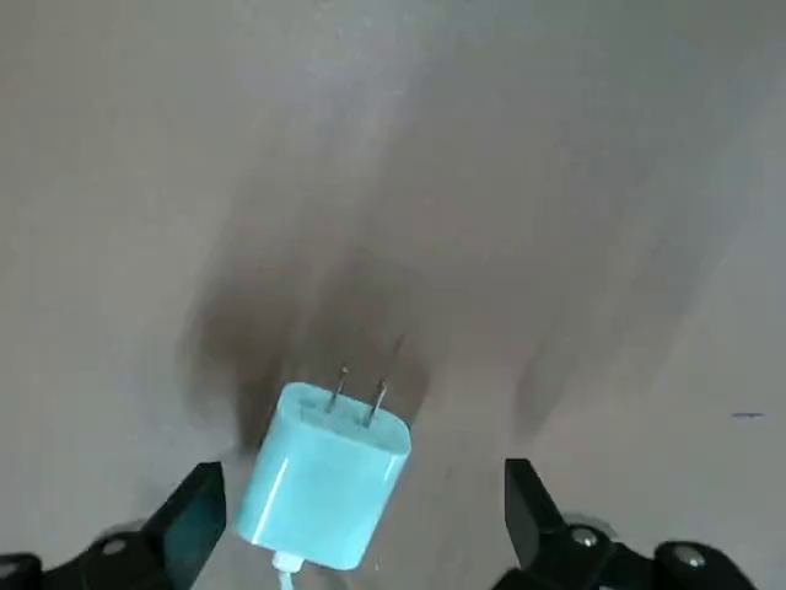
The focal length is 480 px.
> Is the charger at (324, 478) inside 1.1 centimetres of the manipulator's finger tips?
No
